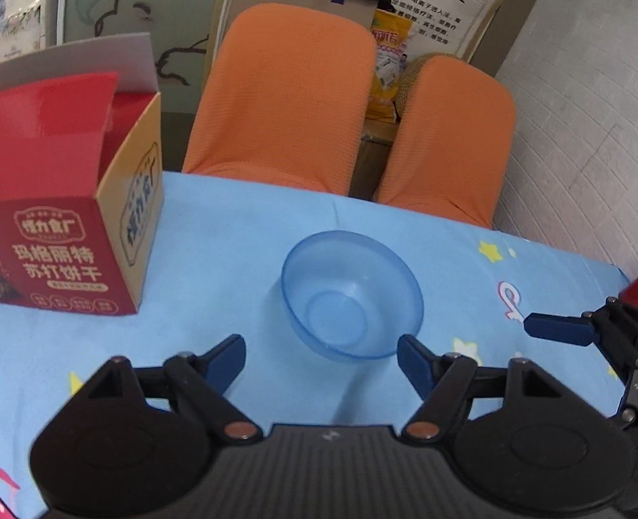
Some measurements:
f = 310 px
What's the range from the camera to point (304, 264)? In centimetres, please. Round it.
21
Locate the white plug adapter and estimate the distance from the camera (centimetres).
Not in this picture
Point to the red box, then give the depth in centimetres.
(74, 220), 11 cm
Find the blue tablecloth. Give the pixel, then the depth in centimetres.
(224, 220), 25 cm
